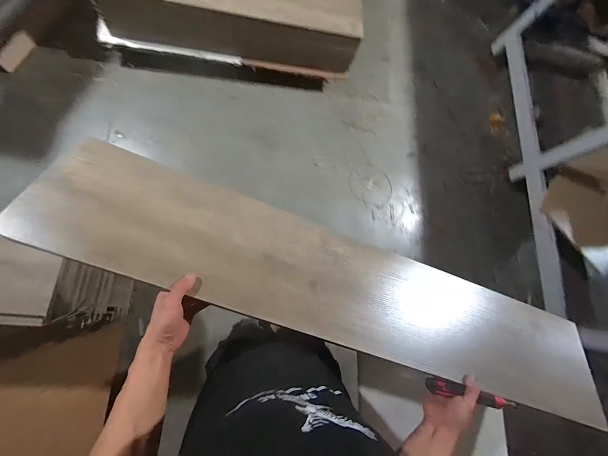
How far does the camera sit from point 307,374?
1.622 feet

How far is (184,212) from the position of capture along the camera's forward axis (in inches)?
21.99

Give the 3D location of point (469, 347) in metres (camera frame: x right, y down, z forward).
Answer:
(0.341, 0.248, 0.581)

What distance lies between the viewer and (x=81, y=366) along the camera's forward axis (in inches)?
42.83

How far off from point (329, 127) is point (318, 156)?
17.2 cm

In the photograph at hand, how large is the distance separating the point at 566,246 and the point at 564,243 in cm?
2.9

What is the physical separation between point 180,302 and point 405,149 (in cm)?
161.7

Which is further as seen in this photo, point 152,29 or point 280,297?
point 152,29

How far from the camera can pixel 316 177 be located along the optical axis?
1.69 m

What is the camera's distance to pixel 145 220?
531 mm

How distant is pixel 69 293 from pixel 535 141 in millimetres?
2412

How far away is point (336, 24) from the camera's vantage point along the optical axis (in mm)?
1506

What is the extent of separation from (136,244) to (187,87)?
1.40 m

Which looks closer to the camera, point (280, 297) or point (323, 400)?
point (323, 400)

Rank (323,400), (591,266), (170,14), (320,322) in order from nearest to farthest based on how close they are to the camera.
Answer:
(323,400)
(320,322)
(170,14)
(591,266)

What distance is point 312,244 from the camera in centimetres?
61.7

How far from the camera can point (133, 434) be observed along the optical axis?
373 millimetres

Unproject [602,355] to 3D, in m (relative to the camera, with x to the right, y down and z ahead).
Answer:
(1.583, 0.678, 1.494)

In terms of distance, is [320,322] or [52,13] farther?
[52,13]

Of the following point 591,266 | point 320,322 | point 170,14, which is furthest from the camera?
point 591,266

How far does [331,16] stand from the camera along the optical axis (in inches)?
58.68

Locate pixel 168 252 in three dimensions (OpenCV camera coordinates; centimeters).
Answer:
(-24.9, 4.6, 51.5)

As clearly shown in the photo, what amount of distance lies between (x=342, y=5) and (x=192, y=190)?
1.45 meters
